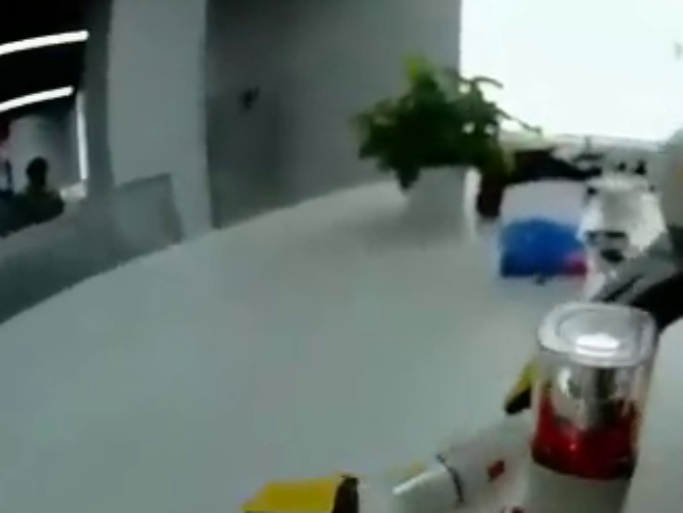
Question: Please report how much more distance separates the camera from the white table @ (156,381) than from the bottle @ (584,443). Answer in cm. Digits only.
Answer: 34.8

Question: Please report how much more distance separates the camera from pixel (333,109) than from the potted plant @ (436,123). Answer in cm. Digits only.
Answer: 177.8

Question: Please report how much more distance separates the camera from pixel (497,192) than from pixel (436,401). Answer in cm. Digits only.
Answer: 63.3

